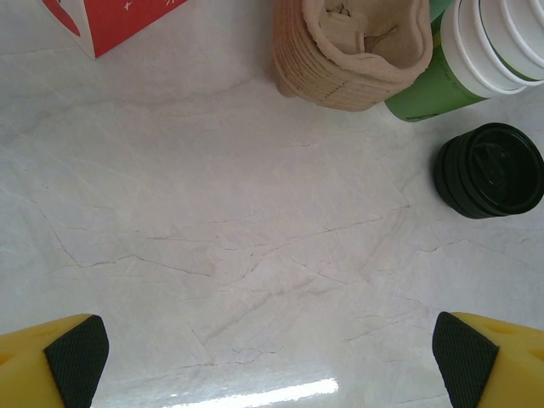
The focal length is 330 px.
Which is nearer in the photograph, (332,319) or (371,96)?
(371,96)

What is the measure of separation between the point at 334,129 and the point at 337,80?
0.094 m

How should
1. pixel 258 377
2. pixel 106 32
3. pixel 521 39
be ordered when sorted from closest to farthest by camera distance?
pixel 521 39 → pixel 106 32 → pixel 258 377

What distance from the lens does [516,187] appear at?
1.078ft

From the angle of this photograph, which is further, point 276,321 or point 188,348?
point 276,321

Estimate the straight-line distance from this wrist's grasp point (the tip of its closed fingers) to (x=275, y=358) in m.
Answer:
0.201

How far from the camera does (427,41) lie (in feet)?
0.780

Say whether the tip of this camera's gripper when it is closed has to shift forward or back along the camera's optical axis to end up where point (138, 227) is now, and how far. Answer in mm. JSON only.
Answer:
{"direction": "forward", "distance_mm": 156}

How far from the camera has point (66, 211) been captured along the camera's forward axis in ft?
0.765

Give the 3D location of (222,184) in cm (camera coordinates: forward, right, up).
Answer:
(27.5, -3.7, 1.7)

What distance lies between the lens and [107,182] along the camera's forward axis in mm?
245

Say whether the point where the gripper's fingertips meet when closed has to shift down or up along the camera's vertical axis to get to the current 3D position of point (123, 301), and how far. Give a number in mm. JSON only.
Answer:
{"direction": "down", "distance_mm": 34}

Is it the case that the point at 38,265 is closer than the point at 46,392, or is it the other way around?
the point at 46,392

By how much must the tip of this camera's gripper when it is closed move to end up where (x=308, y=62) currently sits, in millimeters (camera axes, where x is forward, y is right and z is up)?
(130, 27, 131)

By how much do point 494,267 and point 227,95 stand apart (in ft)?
1.122

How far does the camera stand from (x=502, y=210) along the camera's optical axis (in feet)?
0.993

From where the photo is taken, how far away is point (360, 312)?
305 millimetres

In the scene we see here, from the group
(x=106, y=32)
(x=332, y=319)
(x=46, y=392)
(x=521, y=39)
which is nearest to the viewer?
(x=46, y=392)

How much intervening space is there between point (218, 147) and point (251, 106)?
48 millimetres

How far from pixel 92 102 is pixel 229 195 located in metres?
0.124

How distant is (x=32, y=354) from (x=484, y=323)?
10.2 centimetres

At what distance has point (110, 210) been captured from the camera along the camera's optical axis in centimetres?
24.3

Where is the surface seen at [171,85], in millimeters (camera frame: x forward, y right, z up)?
(269, -78, 97)

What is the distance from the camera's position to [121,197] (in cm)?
24.7

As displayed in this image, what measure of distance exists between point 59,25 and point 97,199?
0.134 meters

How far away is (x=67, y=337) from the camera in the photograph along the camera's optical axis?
0.076 m

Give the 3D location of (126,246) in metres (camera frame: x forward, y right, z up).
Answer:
(0.244, -0.103, -0.030)
